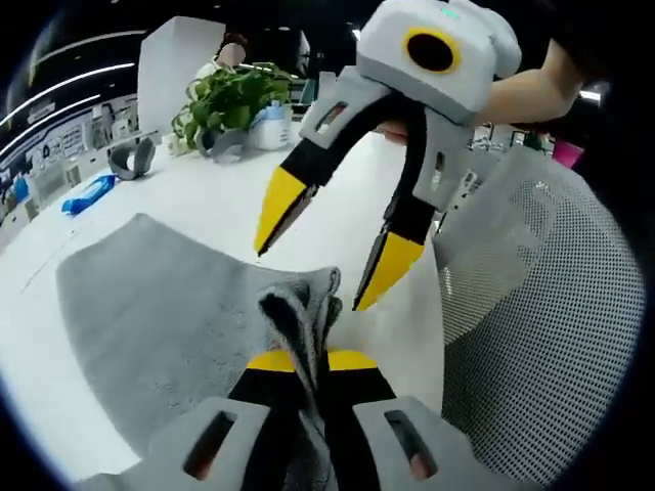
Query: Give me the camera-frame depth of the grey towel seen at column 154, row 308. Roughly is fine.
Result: Somewhere near 0.14 meters.
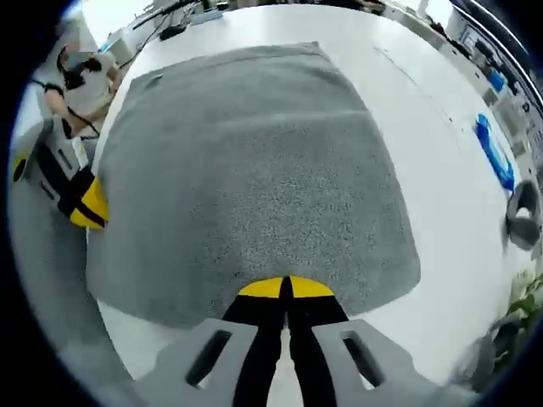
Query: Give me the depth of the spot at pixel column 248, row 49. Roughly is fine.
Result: Somewhere near 0.22 meters.
